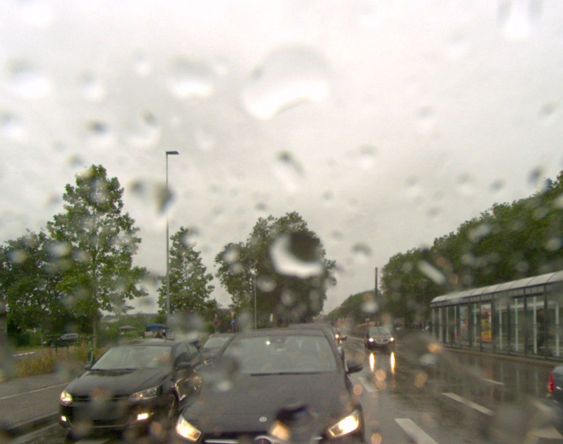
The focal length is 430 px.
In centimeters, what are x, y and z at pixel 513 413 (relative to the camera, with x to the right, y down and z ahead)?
(409, 329, 668)

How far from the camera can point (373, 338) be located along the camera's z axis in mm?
26848

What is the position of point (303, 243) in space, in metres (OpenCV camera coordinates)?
(3.56, 3.43, 67.38)

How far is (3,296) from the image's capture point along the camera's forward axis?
61551 mm

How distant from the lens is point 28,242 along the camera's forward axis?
61.4 metres

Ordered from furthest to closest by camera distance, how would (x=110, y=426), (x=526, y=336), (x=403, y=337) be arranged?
1. (x=403, y=337)
2. (x=526, y=336)
3. (x=110, y=426)

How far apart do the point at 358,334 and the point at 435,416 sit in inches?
2327

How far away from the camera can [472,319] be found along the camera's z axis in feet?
67.5

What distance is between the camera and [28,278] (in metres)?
57.4

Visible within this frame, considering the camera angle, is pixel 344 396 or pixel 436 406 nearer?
pixel 344 396

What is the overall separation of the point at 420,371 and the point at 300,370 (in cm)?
967

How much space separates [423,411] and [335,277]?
56705 millimetres

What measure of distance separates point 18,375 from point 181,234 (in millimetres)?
19375

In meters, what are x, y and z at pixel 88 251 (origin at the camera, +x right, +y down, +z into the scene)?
(-8.72, 1.47, 20.30)

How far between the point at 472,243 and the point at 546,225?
70.7ft

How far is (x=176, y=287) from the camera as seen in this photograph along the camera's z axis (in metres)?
31.1

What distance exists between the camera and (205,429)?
333 cm

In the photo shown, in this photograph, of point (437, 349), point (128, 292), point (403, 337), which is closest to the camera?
point (128, 292)

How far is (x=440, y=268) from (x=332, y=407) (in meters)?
67.9

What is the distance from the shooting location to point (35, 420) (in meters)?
5.40

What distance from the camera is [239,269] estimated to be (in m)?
60.2

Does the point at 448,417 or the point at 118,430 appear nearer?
the point at 118,430
